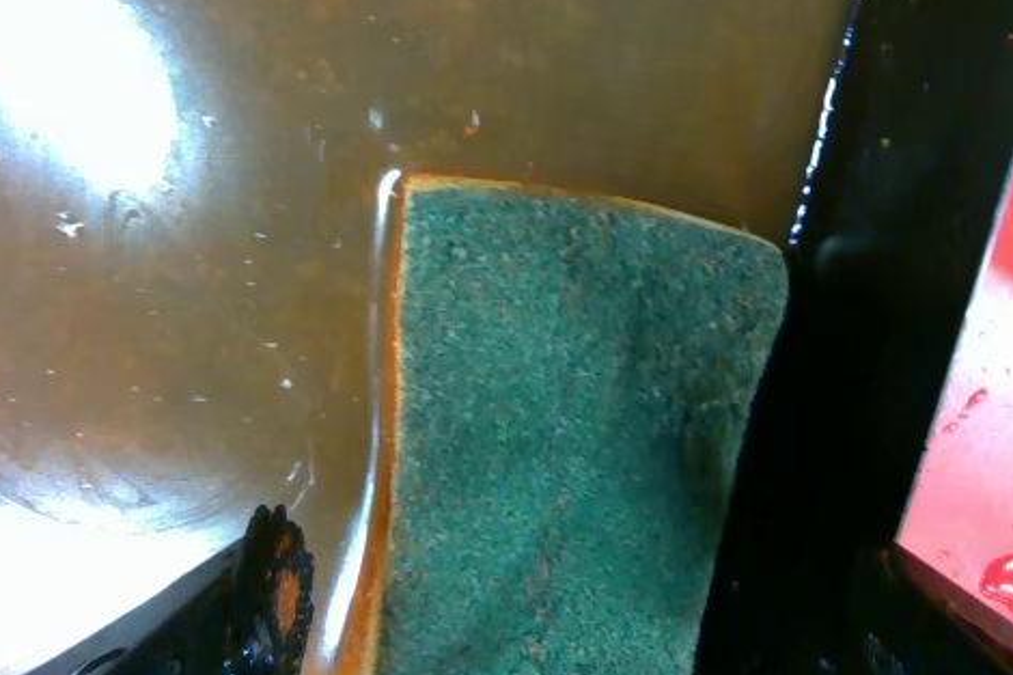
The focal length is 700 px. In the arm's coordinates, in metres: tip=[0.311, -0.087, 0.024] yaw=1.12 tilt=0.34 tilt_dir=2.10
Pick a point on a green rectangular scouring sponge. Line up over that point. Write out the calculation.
Green rectangular scouring sponge: at (570, 438)
Where the gripper would land: (543, 506)
Offset right in the picture ~ 0.005 m
Offset up in the picture ~ 0.011 m
Picture right, in the arm's axes = (cos(yaw), sin(yaw)) = (cos(1.12), sin(1.12)) = (0.436, 0.900)
Picture up, in the arm's axes = (-sin(yaw), cos(yaw)) = (-0.900, 0.436)
Move = offset right * picture right + offset up * picture up = 0.005 * (0.436, 0.900) + 0.011 * (-0.900, 0.436) = (-0.008, 0.009) m
New position = tip + move = (0.311, -0.087) + (-0.008, 0.009) = (0.303, -0.078) m
Distance to move = sqrt((-0.008)**2 + 0.009**2) = 0.012 m
Lined up before moving (within 0.02 m)? 0.012 < 0.02, so yes
